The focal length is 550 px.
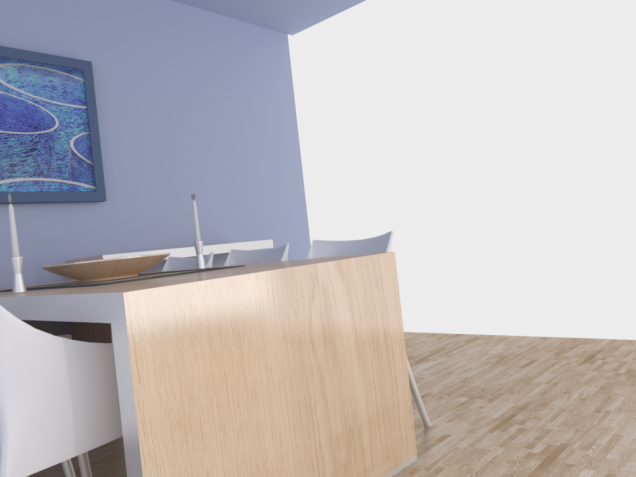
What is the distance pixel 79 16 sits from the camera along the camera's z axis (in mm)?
3580

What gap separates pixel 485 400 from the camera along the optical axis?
245cm

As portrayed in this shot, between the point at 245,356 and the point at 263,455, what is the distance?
0.85ft

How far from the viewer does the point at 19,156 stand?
10.4 ft

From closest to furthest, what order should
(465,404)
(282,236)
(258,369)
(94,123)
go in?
(258,369) < (465,404) < (94,123) < (282,236)

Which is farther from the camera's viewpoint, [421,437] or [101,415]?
[421,437]

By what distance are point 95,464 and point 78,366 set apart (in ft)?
3.86

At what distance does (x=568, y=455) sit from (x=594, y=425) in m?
0.30

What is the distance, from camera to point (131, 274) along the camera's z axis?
220cm

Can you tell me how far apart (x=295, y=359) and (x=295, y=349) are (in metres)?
0.03

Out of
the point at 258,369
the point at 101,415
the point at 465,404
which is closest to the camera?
the point at 101,415

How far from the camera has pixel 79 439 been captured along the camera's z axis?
4.00 feet

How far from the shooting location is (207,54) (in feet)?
14.2

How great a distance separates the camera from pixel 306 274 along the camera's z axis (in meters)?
1.57

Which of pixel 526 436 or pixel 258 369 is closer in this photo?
pixel 258 369

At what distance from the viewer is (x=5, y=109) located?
3.14 m

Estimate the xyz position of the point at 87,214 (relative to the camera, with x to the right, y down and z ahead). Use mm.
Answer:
(-1466, -152, 3508)

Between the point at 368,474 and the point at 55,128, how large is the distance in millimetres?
2772

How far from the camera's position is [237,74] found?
453 centimetres

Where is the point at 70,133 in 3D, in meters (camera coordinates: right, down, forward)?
(-1.53, -0.65, 3.40)

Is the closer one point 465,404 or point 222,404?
point 222,404

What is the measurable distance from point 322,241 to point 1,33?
7.73 feet

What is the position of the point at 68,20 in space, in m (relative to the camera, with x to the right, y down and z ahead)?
(-1.60, -1.39, 3.52)
